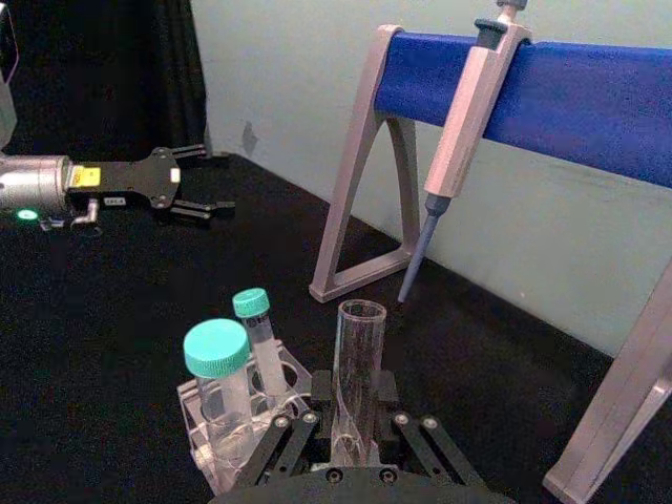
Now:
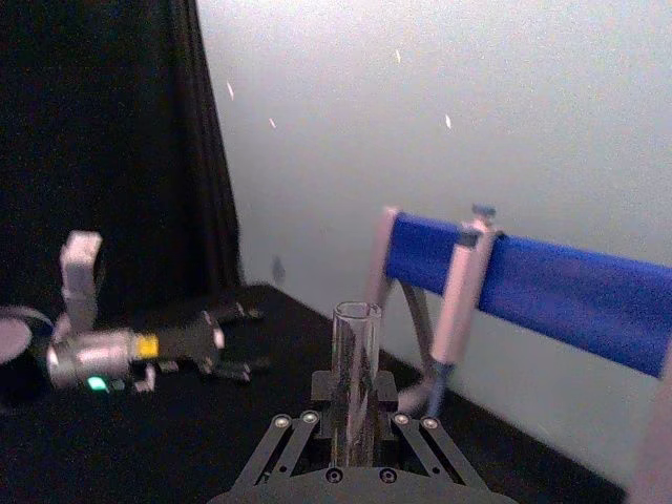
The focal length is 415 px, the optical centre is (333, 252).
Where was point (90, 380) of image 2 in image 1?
[20, 211]
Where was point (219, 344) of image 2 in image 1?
[175, 180]
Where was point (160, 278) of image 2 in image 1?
[115, 141]
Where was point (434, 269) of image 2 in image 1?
[434, 94]
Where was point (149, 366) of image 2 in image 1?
[93, 202]
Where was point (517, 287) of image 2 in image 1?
[540, 104]
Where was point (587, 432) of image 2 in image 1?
[572, 295]
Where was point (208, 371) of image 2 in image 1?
[160, 206]
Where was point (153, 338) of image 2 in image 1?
[95, 169]
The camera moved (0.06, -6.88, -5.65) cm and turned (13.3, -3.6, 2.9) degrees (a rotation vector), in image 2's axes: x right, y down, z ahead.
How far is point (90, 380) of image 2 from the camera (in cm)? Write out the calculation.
In image 1: (20, 211)
Lens distortion: small
Corrected for the turn = (20, 211) rotated by (-13.3, 3.6, -2.9) degrees = (58, 322)
Shift in y = 322 − 380 = -58 px
Pixels from centre = 322 − 252 = 70 px
Depth = (focal length × move down − pixels from centre × move ahead) ÷ shift = (415 × (-6.88) − 70 × (-5.65)) ÷ (-58) = (-2855.2 − (-395.5)) ÷ (-58) = -2459.7 ÷ (-58) = 42.4 cm
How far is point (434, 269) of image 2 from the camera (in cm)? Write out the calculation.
In image 1: (434, 94)
Lens distortion: small
Corrected for the turn = (434, 94) rotated by (-13.3, 3.6, -2.9) degrees = (450, 190)
Shift in y = 190 − 269 = -79 px
Pixels from centre = 190 − 252 = -62 px
Depth = (focal length × move down − pixels from centre × move ahead) ÷ shift = (415 × (-6.88) − (-62) × (-5.65)) ÷ (-79) = (-2855.2 − 350.3) ÷ (-79) = -3205.5 ÷ (-79) = 40.6 cm
